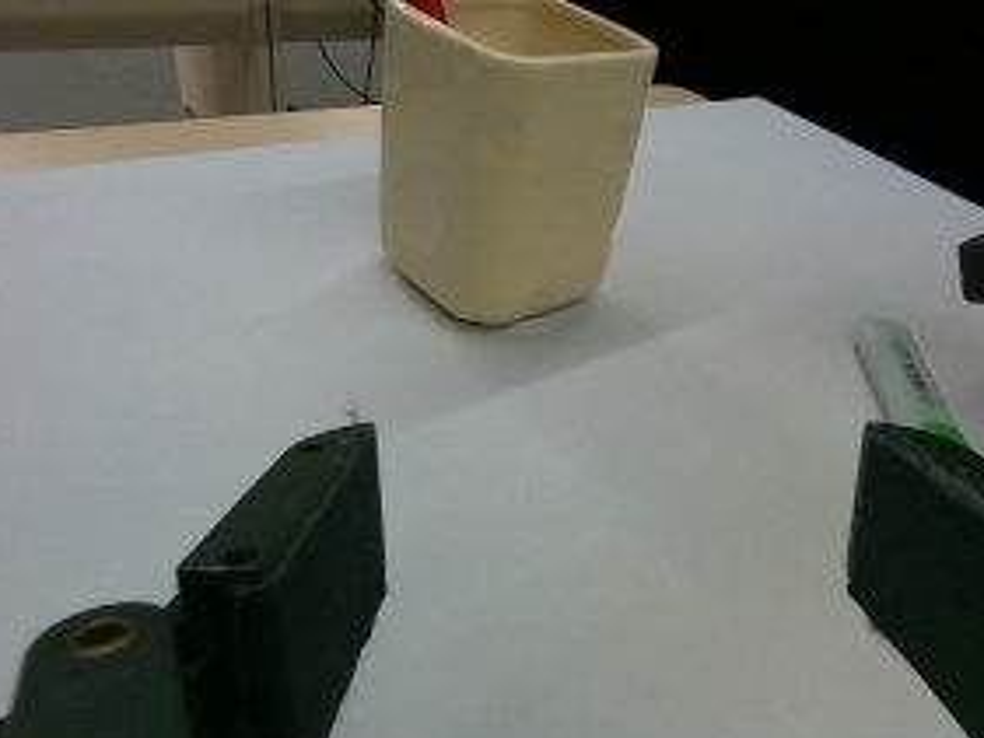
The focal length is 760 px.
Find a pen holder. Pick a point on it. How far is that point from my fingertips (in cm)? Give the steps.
Where the fingertips would meet: pixel (620, 470), depth ~ 11.4 cm
Pen holder: pixel (516, 78), depth ~ 24.8 cm
Forward = object depth - fingertip depth = 24.8 - 11.4 = 13.4 cm
Right of the fingertips ~ -2.3 cm
Down from the fingertips ~ -11.9 cm
Total distance = sqrt(forward**2 + right**2 + down**2) = sqrt(13.4**2 + (-2.3)**2 + (-11.9)**2) = 18.1 cm
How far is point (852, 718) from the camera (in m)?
0.211
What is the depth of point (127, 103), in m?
2.016
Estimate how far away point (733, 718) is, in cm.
20.5
